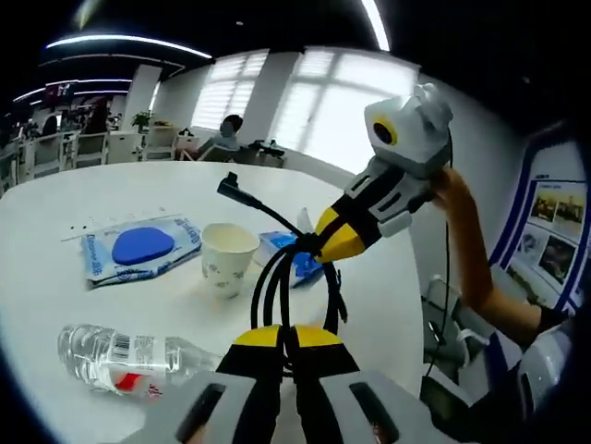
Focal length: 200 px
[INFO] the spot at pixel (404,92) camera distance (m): 1.566
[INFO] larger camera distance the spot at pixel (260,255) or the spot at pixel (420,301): spot at pixel (420,301)
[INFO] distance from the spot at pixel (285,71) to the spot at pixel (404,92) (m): 1.790
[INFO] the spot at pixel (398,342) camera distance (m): 0.259
